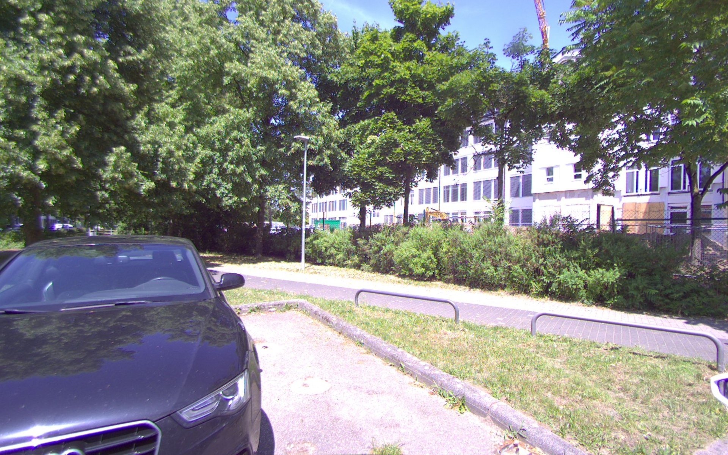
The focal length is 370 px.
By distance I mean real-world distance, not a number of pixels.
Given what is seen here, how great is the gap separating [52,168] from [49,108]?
1.44m

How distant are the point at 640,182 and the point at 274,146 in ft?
122

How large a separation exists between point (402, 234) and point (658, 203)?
34435 mm

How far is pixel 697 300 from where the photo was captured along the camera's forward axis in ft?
25.6

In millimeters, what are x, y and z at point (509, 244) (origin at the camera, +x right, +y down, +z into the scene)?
(3656, 351, 9591)

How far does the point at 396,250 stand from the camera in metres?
11.5

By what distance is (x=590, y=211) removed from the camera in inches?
1463

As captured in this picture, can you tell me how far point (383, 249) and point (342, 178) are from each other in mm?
4466

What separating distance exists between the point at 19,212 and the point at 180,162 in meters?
4.02

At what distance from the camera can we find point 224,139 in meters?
13.6

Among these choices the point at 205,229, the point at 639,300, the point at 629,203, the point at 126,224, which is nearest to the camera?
the point at 639,300

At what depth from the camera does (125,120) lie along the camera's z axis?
9978 mm

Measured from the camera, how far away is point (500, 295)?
876 cm

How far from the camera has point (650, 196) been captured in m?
35.7

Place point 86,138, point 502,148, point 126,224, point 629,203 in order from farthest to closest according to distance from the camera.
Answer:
point 629,203 > point 126,224 > point 502,148 > point 86,138

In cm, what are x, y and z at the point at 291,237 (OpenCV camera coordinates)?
(-329, 31, 1618)

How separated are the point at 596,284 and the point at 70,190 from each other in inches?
497

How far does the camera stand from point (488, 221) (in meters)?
10.2

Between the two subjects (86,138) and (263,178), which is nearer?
(86,138)

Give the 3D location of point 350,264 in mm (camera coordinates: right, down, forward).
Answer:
(-619, 1240, 13998)

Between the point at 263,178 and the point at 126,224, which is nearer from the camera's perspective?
the point at 263,178

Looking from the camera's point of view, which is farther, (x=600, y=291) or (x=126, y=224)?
(x=126, y=224)

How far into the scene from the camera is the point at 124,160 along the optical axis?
9246 millimetres
